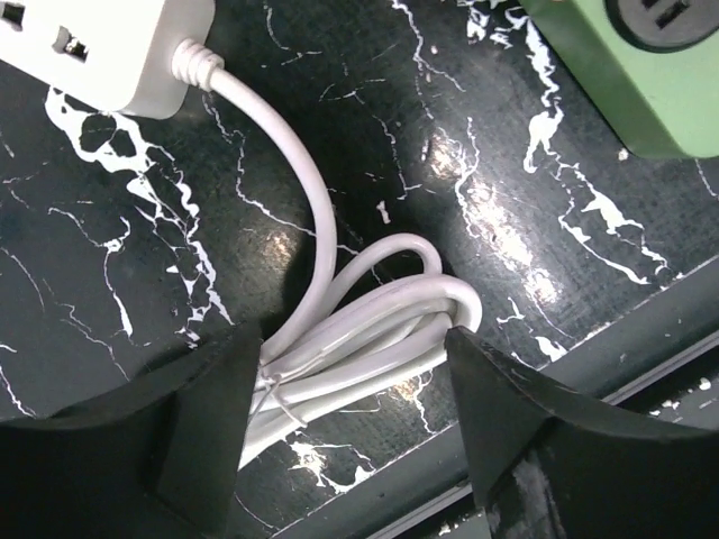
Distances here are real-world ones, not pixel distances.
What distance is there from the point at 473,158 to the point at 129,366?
166 millimetres

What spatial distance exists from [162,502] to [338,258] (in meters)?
0.109

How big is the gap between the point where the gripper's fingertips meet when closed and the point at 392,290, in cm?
1.9

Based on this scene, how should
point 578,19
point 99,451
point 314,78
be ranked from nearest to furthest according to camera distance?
point 99,451 < point 578,19 < point 314,78

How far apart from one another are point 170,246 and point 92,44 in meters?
0.073

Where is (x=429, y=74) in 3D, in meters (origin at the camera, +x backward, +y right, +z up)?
(-0.150, 0.024, 0.068)

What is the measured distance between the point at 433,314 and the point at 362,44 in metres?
0.095

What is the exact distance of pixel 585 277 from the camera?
0.166 metres

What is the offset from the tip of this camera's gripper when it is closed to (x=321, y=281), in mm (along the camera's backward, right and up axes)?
(-3, -12, 17)

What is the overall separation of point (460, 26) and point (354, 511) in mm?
211

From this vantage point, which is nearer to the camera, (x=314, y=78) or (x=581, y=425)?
(x=581, y=425)

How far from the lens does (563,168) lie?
0.156 meters

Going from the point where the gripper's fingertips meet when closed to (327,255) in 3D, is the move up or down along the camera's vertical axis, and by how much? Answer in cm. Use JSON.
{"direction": "up", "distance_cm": 2.6}

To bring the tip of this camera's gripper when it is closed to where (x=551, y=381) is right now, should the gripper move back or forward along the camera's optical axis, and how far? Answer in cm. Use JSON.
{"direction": "back", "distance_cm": 5.6}

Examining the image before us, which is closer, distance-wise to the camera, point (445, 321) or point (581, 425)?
point (581, 425)

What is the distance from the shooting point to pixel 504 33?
5.69 inches

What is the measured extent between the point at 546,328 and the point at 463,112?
89mm

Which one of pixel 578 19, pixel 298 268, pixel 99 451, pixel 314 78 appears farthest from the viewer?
pixel 298 268

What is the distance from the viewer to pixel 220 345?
0.114 metres

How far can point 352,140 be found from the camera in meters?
0.158

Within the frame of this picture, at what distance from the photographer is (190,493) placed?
0.086 meters

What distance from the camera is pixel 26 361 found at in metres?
0.192

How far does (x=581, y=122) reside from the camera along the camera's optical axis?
0.495 feet

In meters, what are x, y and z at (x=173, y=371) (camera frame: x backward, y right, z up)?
(-0.095, -0.041, -0.021)

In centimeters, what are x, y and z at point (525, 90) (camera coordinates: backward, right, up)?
(-14.9, 5.6, 6.3)

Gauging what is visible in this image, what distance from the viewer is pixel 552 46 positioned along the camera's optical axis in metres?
0.144

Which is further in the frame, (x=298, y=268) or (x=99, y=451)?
(x=298, y=268)
